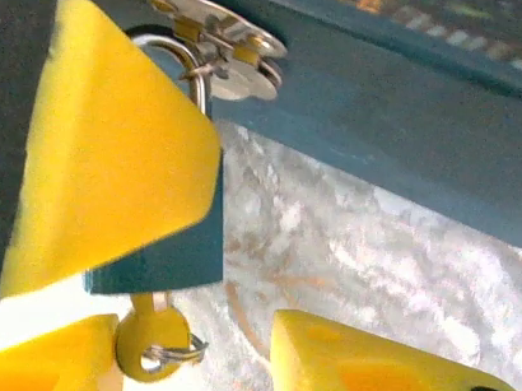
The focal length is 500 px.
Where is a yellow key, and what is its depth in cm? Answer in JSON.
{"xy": [145, 338], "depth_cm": 8.3}
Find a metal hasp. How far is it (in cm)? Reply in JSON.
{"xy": [211, 47], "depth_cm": 9.2}
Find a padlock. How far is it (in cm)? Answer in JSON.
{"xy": [167, 257], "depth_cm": 8.4}
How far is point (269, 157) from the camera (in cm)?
15.5
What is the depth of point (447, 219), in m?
0.149
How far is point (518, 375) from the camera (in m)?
0.143
